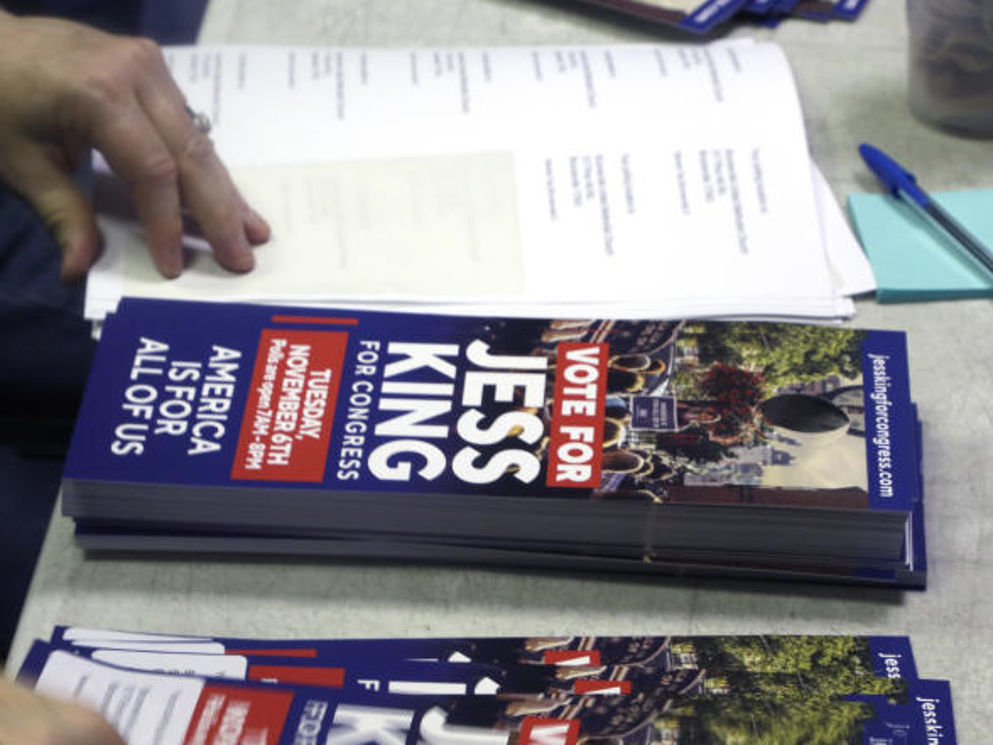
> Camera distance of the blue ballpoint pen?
90.4 centimetres from the camera.
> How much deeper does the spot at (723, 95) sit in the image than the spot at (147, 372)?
12.6 centimetres behind.
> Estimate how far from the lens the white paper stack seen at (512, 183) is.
I'd estimate 93.7 centimetres.
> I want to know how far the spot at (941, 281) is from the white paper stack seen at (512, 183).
Best guess: 17.8 centimetres.
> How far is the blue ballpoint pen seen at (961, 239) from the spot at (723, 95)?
That's roughly 12.6 centimetres.
